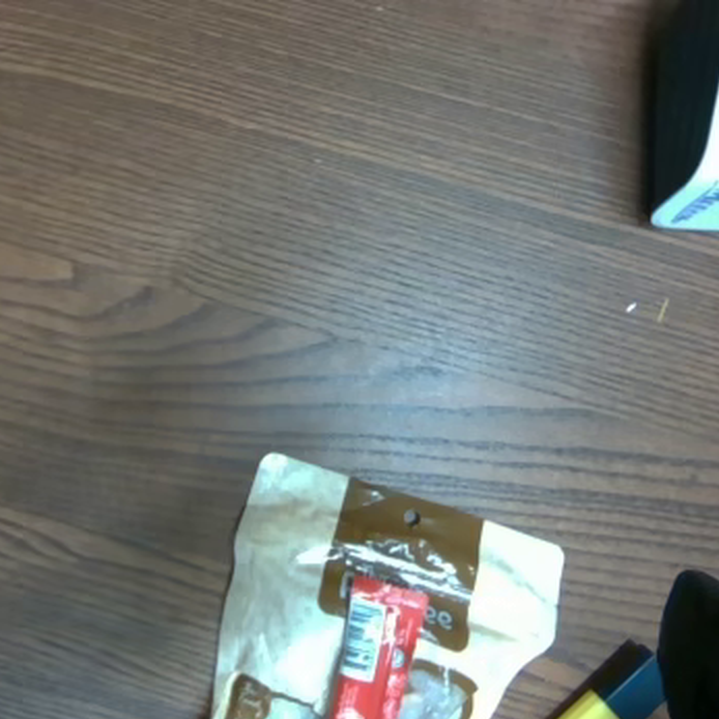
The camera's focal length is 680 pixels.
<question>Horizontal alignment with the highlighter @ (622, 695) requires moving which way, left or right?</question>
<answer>right</answer>
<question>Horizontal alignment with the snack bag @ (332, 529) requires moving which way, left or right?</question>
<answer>right</answer>
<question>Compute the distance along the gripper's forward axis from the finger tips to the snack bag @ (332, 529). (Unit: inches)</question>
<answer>~7.1 in</answer>
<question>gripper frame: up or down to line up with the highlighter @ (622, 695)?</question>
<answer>down</answer>
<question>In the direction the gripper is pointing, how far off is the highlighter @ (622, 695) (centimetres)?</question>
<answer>~14.5 cm</answer>
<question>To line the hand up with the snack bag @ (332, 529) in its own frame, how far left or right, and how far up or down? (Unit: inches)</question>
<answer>0.7 in right, 5.2 in down</answer>
